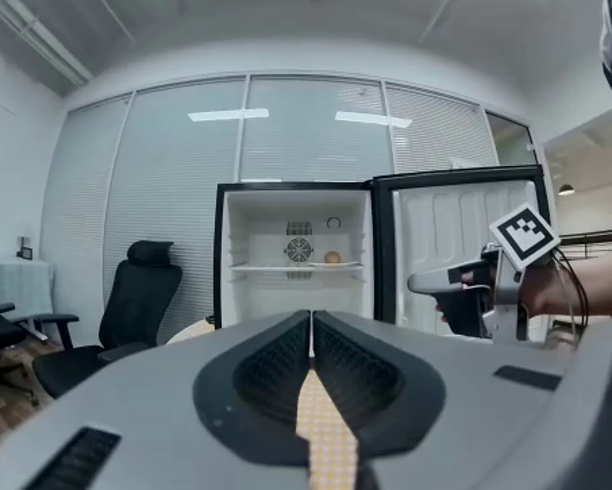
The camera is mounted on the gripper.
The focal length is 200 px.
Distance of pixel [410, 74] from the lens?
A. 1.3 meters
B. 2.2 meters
A.
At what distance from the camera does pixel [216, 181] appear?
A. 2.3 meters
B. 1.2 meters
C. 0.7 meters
B.
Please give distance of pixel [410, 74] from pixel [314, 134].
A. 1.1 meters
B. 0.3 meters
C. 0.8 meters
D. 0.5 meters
A.
